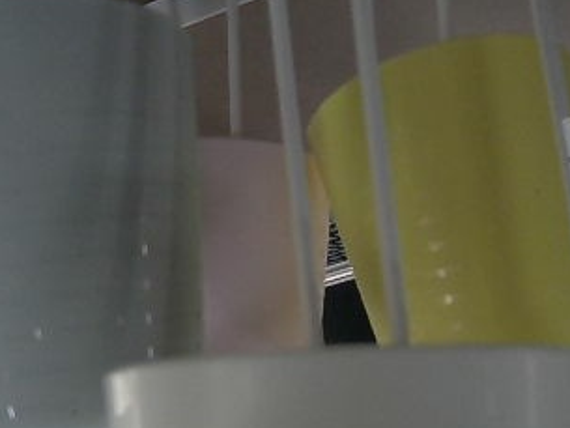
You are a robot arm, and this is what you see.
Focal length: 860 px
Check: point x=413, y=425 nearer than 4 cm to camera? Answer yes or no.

no

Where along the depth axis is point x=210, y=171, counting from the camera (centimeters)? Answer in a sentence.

Measured from the camera, point x=210, y=171 is 23.8 cm away.

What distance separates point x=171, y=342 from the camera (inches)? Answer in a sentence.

Point x=171, y=342 has a depth from the camera of 6.7 in.

